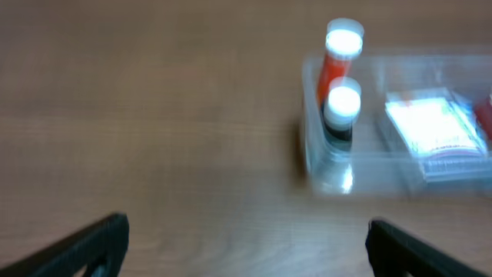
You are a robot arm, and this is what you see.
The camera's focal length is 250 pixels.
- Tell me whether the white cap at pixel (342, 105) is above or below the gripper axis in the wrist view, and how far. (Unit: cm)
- 0.3 cm up.
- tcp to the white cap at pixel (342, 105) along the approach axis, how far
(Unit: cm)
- 13.8 cm.
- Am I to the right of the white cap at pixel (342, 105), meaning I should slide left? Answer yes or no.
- No.
